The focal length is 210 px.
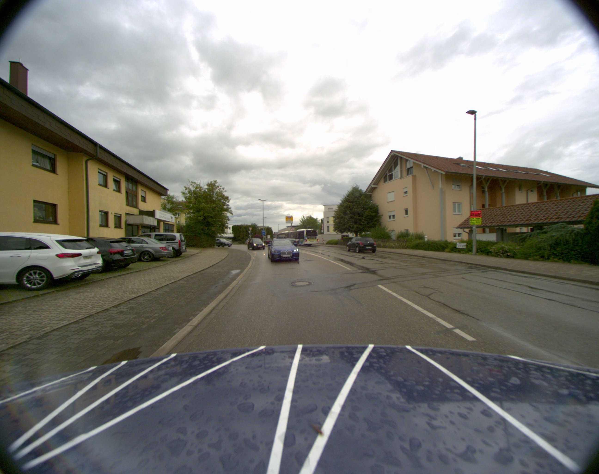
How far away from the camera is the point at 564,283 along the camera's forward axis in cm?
661

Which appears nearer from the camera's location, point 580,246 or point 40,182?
point 580,246

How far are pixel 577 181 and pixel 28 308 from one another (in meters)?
54.0

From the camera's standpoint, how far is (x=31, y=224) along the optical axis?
1038 cm

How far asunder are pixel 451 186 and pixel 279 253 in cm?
2184

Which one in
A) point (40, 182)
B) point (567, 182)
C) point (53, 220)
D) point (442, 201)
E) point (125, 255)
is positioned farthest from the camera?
point (567, 182)

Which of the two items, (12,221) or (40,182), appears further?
(40,182)

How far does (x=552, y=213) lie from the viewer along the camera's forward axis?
40.4 feet

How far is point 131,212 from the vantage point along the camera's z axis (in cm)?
1795

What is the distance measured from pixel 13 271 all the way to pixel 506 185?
136 feet

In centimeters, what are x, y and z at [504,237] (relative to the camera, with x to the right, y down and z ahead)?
(1387, -15, 1430)

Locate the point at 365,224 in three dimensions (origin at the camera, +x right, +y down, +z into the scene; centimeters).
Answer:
(942, -219, 3061)

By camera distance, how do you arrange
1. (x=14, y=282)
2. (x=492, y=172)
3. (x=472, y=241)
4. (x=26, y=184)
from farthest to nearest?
(x=492, y=172) > (x=472, y=241) > (x=26, y=184) > (x=14, y=282)

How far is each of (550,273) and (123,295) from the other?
47.2 feet

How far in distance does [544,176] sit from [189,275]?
44927mm

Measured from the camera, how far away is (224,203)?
3427cm

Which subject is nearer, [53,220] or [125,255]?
[125,255]

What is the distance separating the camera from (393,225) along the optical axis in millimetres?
29875

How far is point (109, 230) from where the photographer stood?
593 inches

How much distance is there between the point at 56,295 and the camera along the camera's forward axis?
19.1 feet

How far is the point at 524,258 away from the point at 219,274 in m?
15.5

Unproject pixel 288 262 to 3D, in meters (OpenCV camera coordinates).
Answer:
(-0.78, 1.50, 13.86)

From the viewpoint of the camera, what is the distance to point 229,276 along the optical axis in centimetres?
932
